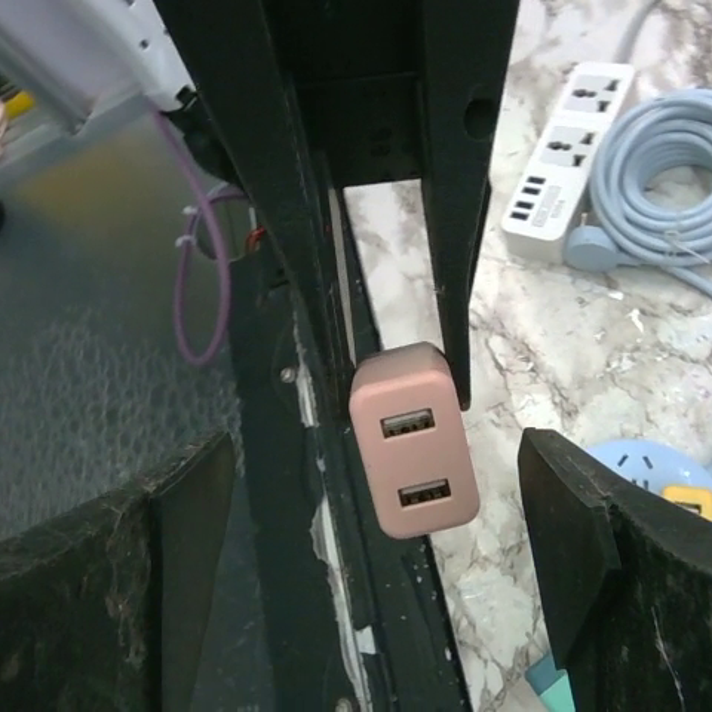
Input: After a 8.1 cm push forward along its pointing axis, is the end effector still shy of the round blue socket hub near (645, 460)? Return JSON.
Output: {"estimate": true}
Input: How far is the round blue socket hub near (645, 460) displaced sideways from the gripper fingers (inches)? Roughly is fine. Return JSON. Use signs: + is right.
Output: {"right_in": 6}
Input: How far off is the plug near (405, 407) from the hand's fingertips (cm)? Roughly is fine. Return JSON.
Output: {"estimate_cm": 1}
